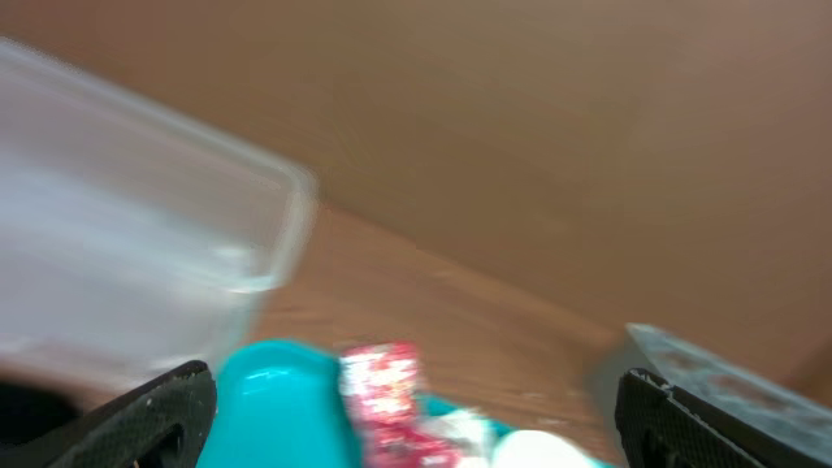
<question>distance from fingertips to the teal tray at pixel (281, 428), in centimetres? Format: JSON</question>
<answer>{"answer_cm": 23.2}</answer>
